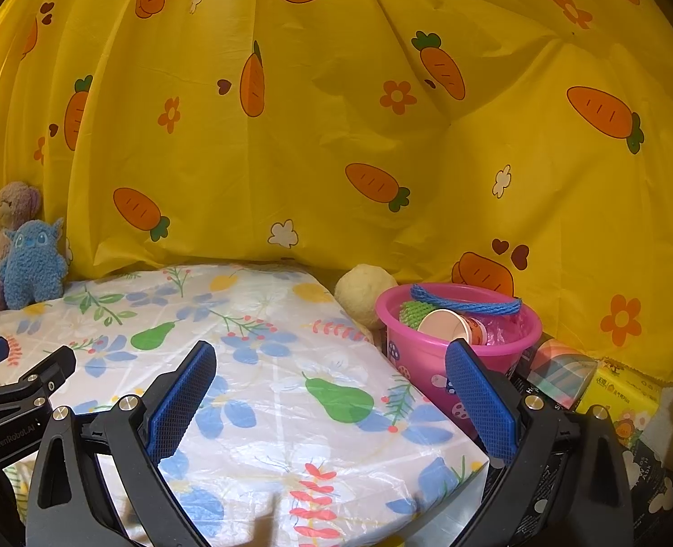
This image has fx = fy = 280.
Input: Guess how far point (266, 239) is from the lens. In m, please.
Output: Around 0.56 m.
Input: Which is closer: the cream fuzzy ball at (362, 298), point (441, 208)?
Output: The cream fuzzy ball at (362, 298) is the nearer one.
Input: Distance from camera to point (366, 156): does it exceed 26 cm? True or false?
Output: True.
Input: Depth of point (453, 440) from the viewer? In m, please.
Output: Roughly 0.23 m from the viewpoint.
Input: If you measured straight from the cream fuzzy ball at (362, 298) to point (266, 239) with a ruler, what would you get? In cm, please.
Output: Looks like 23 cm.
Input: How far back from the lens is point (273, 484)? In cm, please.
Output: I'd say 18 cm.
